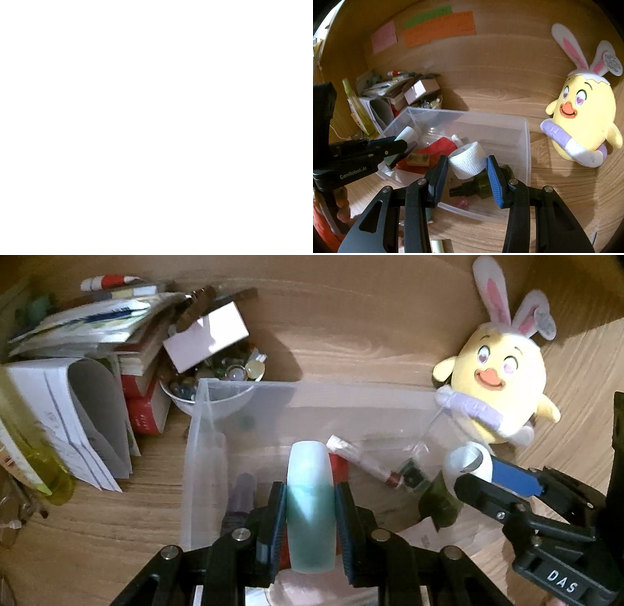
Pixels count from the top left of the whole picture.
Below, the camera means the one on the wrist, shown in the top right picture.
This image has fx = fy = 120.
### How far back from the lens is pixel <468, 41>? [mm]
It's about 222 mm away.

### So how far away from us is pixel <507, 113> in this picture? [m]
0.316 m from the camera.

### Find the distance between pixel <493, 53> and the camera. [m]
Pixel <493, 53> sits about 0.227 m away.

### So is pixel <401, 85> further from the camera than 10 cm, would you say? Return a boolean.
true

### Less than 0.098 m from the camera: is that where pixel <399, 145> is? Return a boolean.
false

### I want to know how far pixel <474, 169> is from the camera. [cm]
10.8 cm.

